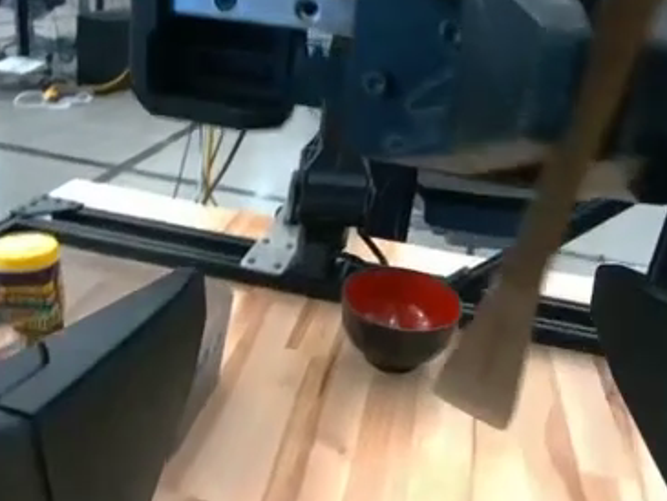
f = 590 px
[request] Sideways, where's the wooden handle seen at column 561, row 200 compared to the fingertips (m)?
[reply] right 0.029
